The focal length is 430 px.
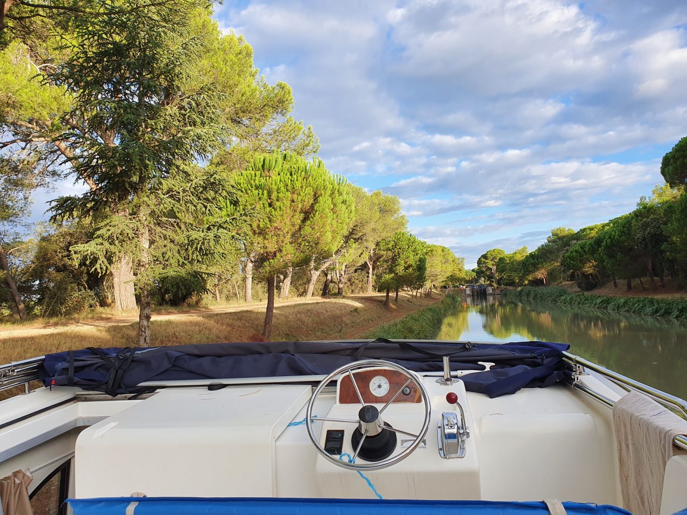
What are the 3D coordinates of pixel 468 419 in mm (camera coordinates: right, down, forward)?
(586, 762, 2012)

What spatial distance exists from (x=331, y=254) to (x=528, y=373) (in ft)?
43.1

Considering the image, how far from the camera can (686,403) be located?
1.82m

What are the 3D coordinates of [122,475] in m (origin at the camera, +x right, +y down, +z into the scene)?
(-1.02, 1.00, 1.96)

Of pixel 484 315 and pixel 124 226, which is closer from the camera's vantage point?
pixel 124 226

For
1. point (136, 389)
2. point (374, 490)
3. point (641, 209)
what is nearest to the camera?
point (374, 490)

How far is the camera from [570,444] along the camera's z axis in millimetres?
2043

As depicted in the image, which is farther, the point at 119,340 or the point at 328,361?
the point at 119,340

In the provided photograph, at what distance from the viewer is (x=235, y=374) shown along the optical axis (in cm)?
311

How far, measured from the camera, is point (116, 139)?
11953 mm

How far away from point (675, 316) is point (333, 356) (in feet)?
86.0

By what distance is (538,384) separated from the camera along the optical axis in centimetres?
281

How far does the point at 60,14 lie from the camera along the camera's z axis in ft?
23.6

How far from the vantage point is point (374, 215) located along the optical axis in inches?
1249

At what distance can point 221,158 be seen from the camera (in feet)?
50.1

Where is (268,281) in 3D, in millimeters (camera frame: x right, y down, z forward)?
(-2440, 783, 13898)

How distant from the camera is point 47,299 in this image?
16.0 meters

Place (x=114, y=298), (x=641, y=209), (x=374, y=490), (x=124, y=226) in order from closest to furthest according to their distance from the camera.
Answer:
(x=374, y=490) → (x=124, y=226) → (x=114, y=298) → (x=641, y=209)

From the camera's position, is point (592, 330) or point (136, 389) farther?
point (592, 330)

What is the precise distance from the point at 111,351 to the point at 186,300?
706 inches

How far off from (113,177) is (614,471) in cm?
917

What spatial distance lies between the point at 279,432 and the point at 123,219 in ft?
26.1

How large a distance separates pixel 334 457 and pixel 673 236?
2958 cm
